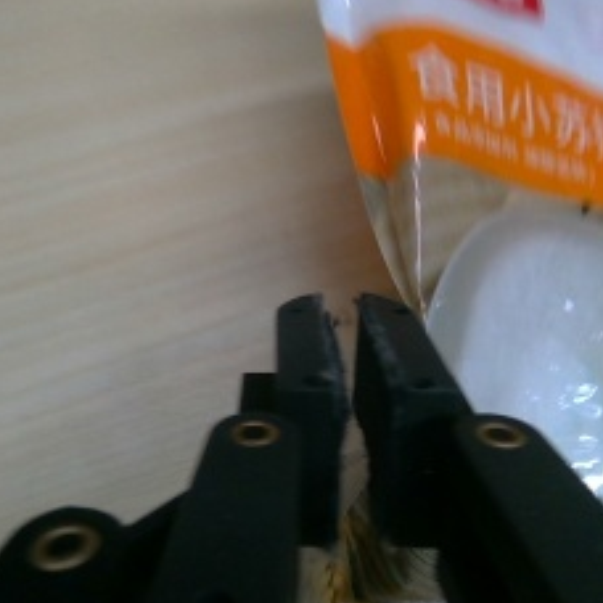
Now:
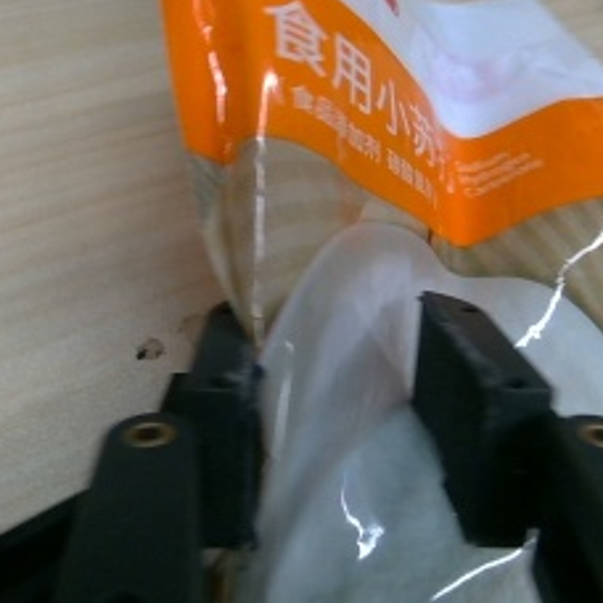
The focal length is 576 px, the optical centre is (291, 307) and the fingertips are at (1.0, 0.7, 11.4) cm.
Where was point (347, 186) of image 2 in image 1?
[487, 183]
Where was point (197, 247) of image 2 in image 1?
[372, 238]
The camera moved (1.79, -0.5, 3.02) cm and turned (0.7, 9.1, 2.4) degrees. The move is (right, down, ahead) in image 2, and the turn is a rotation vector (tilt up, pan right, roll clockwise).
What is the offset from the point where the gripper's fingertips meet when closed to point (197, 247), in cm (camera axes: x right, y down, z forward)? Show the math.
Same point in image 1: (372, 238)
Lens distortion: small
Corrected for the turn = (372, 238) rotated by (-0.7, -9.1, -2.4) degrees = (277, 244)
Disparity in x = 277 − 197 = 80 px
Pixels from centre = 277 − 291 = -14 px
Depth = (focal length × move right − pixels from centre × move ahead) ÷ disparity = (576 × 1.79 − (-14) × 3.02) ÷ 80 = (1031.04 − (-42.28)) ÷ 80 = 1073.32 ÷ 80 = 13.4 cm
Right of the camera = (x − centre x) × depth ÷ focal length = (197 − 291) × 13.4 ÷ 576 = -2.2 cm
Down from the camera = (y − centre y) × depth ÷ focal length = (247 − 307) × 13.4 ÷ 576 = -1.4 cm
From the fingertips = (right, down, depth) − fingertips = (-2.2, -1.4, 13.4) − (1.0, 0.7, 11.4) = (-3.2, -2.1, 2.0) cm
Between the fingers? no
